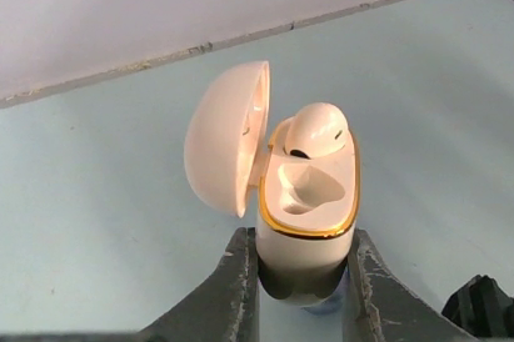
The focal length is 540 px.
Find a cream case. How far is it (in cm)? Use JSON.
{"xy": [299, 167], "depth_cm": 12.7}
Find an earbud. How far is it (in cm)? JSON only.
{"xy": [318, 129], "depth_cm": 13.1}
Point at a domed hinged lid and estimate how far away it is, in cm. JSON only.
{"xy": [229, 120], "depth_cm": 11.8}
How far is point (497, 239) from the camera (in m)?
0.542
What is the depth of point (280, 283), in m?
0.129
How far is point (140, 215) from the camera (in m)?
0.487
